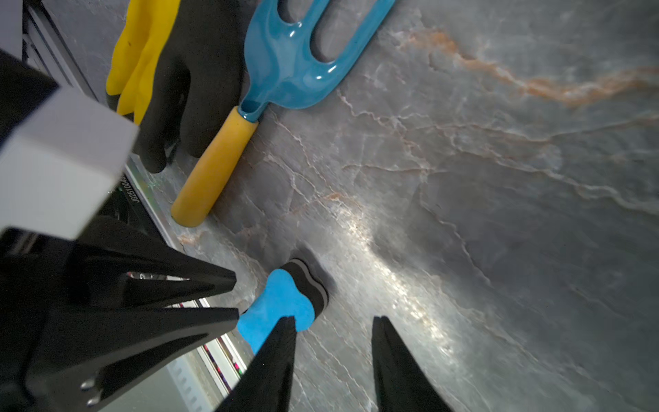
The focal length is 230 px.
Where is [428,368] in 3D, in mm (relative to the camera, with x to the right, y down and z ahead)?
(55, 88, 129)

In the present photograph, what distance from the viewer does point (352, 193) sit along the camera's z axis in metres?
0.135

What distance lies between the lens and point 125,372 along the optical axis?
4.51 inches

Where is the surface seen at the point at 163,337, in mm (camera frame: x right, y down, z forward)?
(-81, 62, 112)

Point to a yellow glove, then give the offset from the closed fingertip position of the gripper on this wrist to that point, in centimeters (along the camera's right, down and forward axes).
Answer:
(149,57), offset (-12.7, -14.4, 6.6)

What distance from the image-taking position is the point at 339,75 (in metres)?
0.123

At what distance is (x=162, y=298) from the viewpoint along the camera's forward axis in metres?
0.141

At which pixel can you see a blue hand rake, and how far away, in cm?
[285,71], 13.5 cm

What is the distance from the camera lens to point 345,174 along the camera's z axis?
13.5 centimetres

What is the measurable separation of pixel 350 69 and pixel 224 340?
240mm

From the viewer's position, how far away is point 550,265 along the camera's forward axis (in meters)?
0.099

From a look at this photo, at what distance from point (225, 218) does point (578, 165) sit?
0.210 meters

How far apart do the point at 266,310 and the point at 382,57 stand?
156mm

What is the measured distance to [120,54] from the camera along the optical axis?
0.183 meters

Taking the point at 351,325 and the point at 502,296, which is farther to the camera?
the point at 351,325

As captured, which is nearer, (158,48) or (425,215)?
(425,215)

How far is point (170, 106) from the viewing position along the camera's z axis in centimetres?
16.7

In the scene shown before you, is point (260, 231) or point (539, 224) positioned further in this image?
point (260, 231)
